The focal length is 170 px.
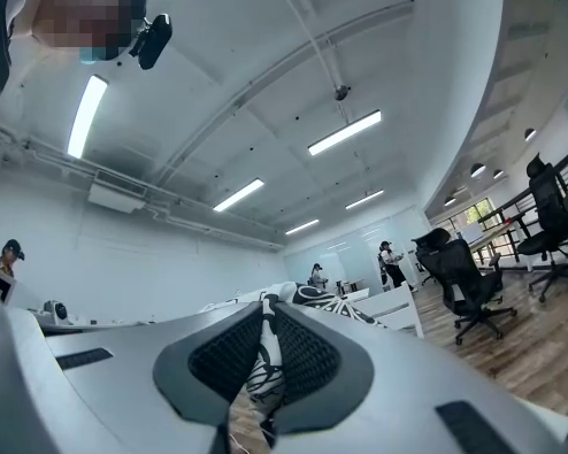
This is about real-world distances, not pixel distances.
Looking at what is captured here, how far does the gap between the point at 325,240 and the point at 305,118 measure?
14.618 feet

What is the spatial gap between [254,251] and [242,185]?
2.505m

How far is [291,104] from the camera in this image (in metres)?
2.540

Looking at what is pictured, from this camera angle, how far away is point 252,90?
6.362 ft

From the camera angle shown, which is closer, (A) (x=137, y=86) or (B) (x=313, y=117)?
(A) (x=137, y=86)

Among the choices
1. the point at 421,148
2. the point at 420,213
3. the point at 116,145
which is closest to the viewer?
the point at 116,145

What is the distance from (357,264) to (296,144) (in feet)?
14.639

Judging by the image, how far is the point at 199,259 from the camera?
158.83 inches

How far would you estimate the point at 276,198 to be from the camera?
537.3cm

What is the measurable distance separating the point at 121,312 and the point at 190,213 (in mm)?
2692

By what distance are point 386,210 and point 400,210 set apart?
1.570 ft

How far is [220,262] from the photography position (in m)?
4.521

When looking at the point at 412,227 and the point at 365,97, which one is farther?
the point at 412,227

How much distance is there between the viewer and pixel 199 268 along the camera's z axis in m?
3.932

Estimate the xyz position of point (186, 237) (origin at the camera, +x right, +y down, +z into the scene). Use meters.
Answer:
(-2.397, 0.282, 3.941)

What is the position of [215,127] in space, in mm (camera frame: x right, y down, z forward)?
(-1037, -1532, 2296)

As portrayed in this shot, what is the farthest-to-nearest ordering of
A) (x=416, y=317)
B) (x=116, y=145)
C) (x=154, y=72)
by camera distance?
(x=116, y=145) → (x=154, y=72) → (x=416, y=317)

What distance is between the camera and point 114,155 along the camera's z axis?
2089mm

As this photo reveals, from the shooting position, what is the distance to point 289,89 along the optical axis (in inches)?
89.53

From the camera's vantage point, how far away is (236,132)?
9.189 ft

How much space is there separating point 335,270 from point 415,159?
4.372 m

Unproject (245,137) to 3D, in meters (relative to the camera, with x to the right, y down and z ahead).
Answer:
(-0.709, -1.681, 2.960)
